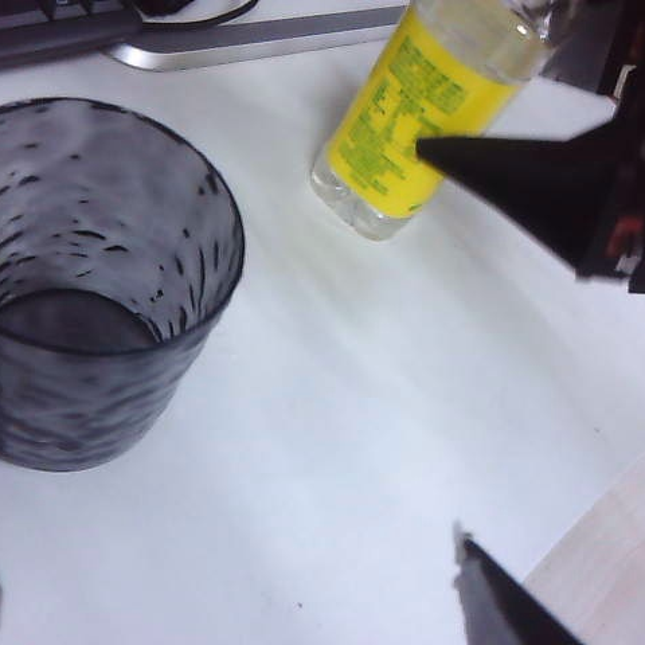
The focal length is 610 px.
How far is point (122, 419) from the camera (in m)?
0.180
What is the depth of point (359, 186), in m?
0.293
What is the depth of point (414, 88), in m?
0.249
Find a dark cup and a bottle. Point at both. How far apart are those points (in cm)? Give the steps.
Dark cup: at (77, 282), depth ≈ 23.8 cm
Bottle: at (413, 128), depth ≈ 25.9 cm
Difference across the image ≈ 15.1 cm
Depth difference = 25.9 - 23.8 = 2.1 cm
Straight-line distance = sqrt(difference across the image^2 + depth difference^2) = sqrt(15.1^2 + 2.1^2) = 15.2 cm
